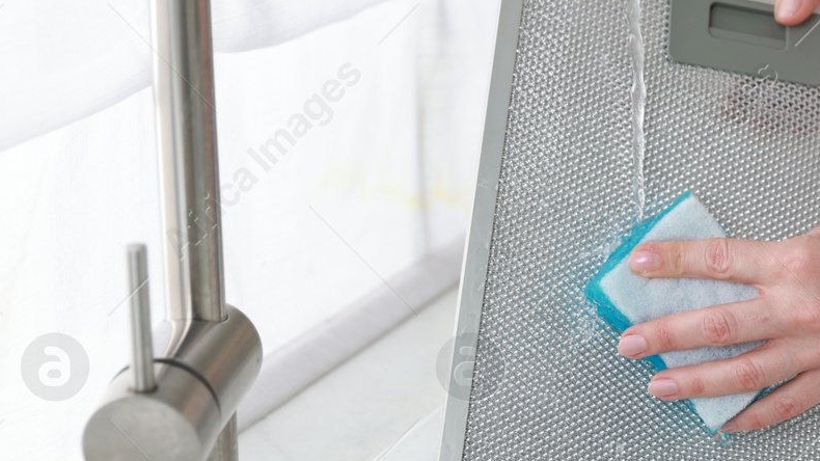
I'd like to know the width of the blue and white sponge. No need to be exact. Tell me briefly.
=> The blue and white sponge is roughly 7 cm across.
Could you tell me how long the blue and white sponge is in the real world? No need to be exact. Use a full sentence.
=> The true length of the blue and white sponge, not its pixel size, is 11 cm.
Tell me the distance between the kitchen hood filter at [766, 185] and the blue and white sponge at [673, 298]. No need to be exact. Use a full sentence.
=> Measured point to point, the kitchen hood filter at [766, 185] and the blue and white sponge at [673, 298] are 8 cm apart.
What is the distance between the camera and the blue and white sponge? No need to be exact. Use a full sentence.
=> The picture puts the blue and white sponge at a depth of 111 cm.
